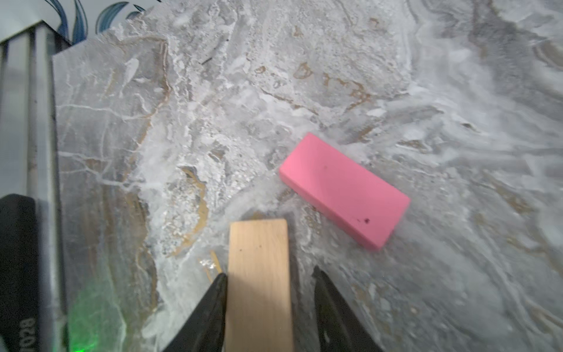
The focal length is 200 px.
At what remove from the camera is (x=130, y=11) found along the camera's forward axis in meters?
0.20

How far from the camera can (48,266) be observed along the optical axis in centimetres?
11.1

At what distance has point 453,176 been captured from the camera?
4.10 inches

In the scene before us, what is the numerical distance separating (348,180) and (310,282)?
0.05 m

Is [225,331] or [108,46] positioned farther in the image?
[108,46]

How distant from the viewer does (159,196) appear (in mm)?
120

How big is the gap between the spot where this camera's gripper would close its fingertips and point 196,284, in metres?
0.04

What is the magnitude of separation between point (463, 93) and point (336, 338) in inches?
5.80

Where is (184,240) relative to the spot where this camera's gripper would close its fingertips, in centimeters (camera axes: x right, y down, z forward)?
(-4.9, -1.5, 1.4)

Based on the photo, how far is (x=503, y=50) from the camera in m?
0.13

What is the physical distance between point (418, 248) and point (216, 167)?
115mm

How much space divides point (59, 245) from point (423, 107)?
0.762 feet

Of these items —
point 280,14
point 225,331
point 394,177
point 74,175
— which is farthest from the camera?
point 280,14

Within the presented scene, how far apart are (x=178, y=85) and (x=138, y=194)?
0.08 m

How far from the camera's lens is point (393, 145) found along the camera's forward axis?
11.4 cm

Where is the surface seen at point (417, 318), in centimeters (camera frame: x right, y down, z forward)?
(6.2, 5.9, 8.5)

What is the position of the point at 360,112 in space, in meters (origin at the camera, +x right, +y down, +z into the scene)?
(0.056, -0.035, 0.124)

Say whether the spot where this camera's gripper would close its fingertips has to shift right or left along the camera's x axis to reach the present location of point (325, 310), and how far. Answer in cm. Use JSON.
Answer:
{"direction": "right", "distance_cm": 1.9}

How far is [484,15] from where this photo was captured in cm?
14.0

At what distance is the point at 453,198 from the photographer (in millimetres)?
100

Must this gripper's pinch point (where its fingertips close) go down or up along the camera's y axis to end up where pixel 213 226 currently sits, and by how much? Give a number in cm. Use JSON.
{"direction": "up", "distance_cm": 2.2}

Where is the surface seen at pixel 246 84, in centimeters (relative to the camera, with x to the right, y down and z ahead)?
(-1.9, -5.9, 14.4)

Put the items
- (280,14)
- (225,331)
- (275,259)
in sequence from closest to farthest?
(225,331)
(275,259)
(280,14)

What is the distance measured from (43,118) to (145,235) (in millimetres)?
137

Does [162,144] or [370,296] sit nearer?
[370,296]

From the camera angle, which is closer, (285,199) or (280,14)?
(285,199)

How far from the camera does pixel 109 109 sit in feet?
0.50
